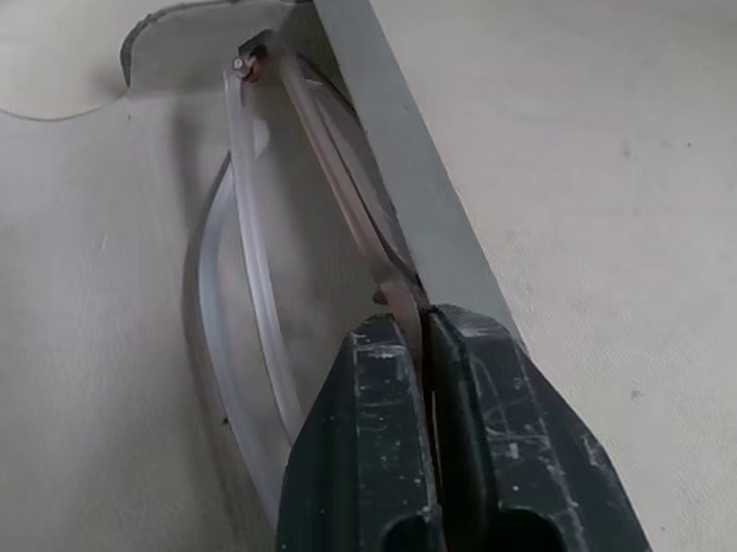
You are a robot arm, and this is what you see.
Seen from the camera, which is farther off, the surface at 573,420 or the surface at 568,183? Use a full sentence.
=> Of the surface at 573,420 and the surface at 568,183, the one with the larger depth is the surface at 568,183.
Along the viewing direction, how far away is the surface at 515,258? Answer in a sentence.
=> The distance from the camera to the surface at 515,258 comes out to 14.2 cm.
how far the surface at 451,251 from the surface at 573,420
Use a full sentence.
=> The actual distance between the surface at 451,251 and the surface at 573,420 is close to 6.2 cm.
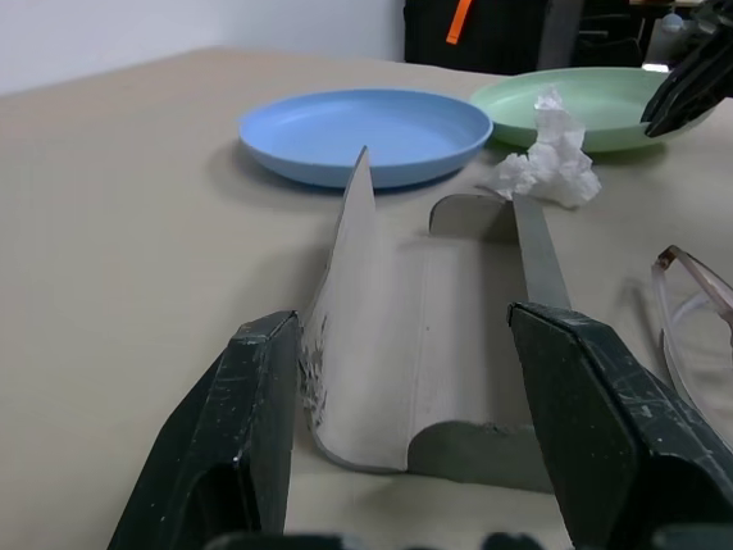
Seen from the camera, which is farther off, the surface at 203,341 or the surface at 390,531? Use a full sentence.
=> Of the surface at 203,341 and the surface at 390,531, the one with the larger depth is the surface at 203,341.
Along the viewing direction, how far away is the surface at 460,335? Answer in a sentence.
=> The distance from the camera to the surface at 460,335 comes out to 18.6 cm.
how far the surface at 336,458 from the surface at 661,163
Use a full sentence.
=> The actual distance between the surface at 336,458 and the surface at 661,163 is close to 30.2 cm.
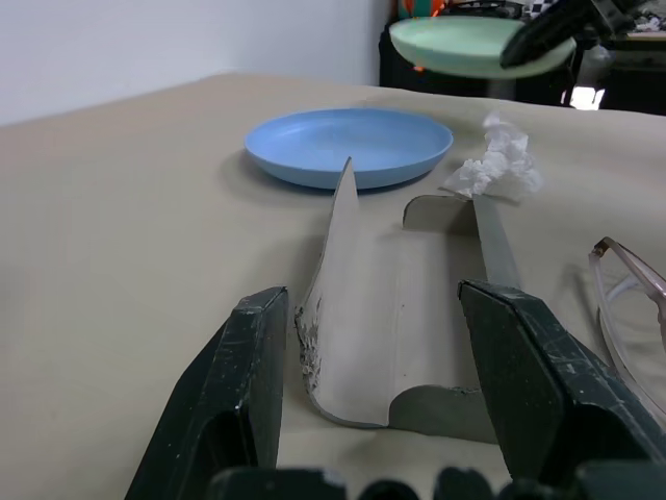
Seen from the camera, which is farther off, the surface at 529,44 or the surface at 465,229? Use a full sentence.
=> Of the surface at 529,44 and the surface at 465,229, the one with the larger depth is the surface at 529,44.
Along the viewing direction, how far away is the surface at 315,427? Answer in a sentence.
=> The distance from the camera to the surface at 315,427 comes out to 13.0 cm.
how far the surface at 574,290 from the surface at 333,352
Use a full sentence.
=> The actual distance between the surface at 574,290 and the surface at 333,352 is close to 12.0 cm.
